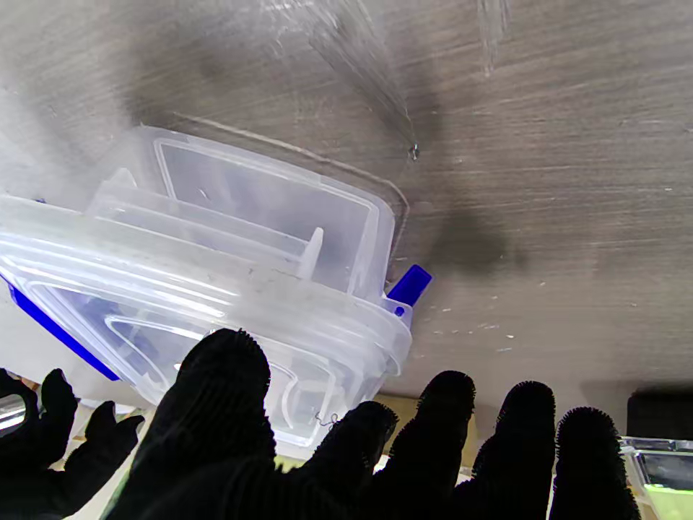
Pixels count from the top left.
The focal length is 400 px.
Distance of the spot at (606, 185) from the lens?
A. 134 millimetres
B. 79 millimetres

A

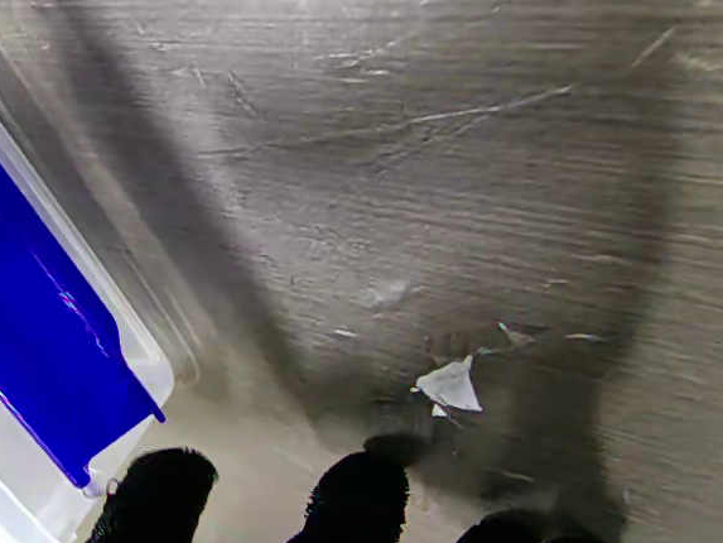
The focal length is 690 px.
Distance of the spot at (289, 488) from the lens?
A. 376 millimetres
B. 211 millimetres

B

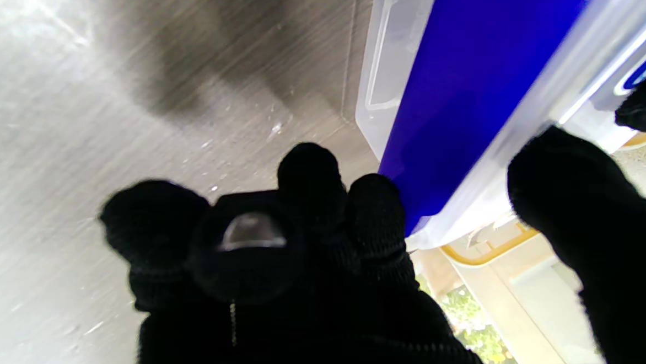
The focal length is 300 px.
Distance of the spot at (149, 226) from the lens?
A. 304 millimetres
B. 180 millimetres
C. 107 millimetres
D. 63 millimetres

D

